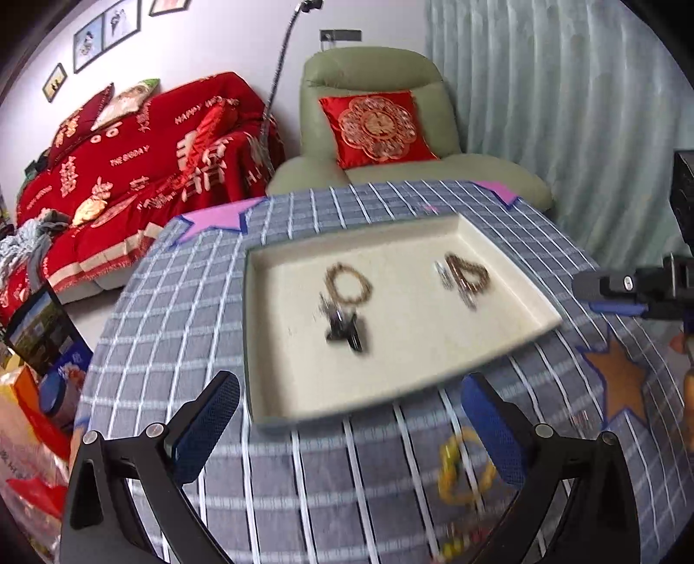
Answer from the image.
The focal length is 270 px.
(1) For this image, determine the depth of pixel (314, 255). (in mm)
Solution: Around 322 mm.
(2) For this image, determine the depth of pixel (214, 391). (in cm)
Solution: 8.4 cm or so.
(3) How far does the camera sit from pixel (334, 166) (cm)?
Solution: 85.6 cm, roughly.
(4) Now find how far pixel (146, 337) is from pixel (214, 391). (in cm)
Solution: Somewhere around 24.3 cm.
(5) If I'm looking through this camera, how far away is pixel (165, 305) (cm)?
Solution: 27.8 cm.
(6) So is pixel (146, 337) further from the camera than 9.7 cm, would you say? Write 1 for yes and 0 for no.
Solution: 1
